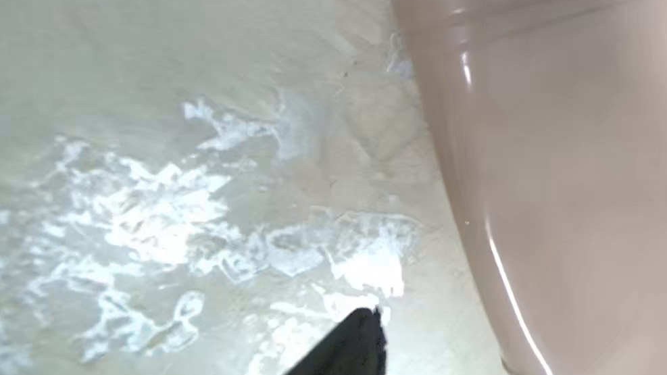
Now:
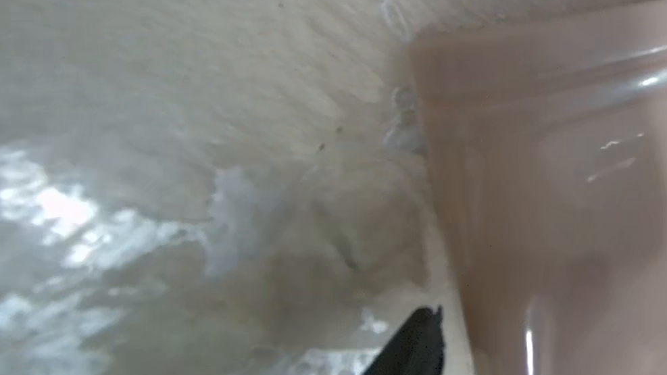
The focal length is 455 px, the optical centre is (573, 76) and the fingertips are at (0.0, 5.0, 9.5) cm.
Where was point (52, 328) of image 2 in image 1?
[194, 185]
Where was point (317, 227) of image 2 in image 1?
[346, 128]
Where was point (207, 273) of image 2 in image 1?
[280, 156]
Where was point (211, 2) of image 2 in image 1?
out of view
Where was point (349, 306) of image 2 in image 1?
[372, 183]
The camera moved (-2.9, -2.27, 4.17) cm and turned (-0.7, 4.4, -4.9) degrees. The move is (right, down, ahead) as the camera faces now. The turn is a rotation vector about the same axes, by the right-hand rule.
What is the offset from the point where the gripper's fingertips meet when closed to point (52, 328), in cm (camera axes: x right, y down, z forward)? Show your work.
In image 1: (194, 185)
Lens distortion: small
Corrected for the turn = (194, 185) rotated by (0.7, -4.4, 4.9) degrees = (123, 150)
Parallax in y = 150 − 328 = -178 px
Pixels from centre = 150 − 76 = 74 px
Depth = (focal length × move down − pixels from centre × move ahead) ÷ parallax = (455 × (-2.27) − 74 × 4.17) ÷ (-178) = (-1032.85 − 308.58) ÷ (-178) = -1341.43 ÷ (-178) = 7.5 cm
Right of the camera ≈ -8.7 cm
Down from the camera ≈ 3.9 cm
Offset = (right, down, depth) − fingertips = (-8.7, 3.9, 7.5) − (0.0, 5.0, 9.5) = (-8.7, -1.1, -2.0) cm
Between the fingers? no
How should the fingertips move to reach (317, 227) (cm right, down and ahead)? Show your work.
In image 1: (346, 128)
Lens distortion: small
Corrected for the turn = (346, 128) rotated by (0.7, -4.4, 4.9) degrees = (297, 103)
Parallax in y = 103 − 227 = -124 px
Pixels from centre = 103 − 76 = 27 px
Depth = (focal length × move down − pixels from centre × move ahead) ÷ parallax = (455 × (-2.27) − 27 × 4.17) ÷ (-124) = (-1032.85 − 112.59) ÷ (-124) = -1145.44 ÷ (-124) = 9.2 cm
Right of the camera ≈ -5.2 cm
Down from the camera ≈ 2.9 cm
Offset = (right, down, depth) − fingertips = (-5.2, 2.9, 9.2) − (0.0, 5.0, 9.5) = (-5.2, -2.1, -0.3) cm
Between the fingers? no
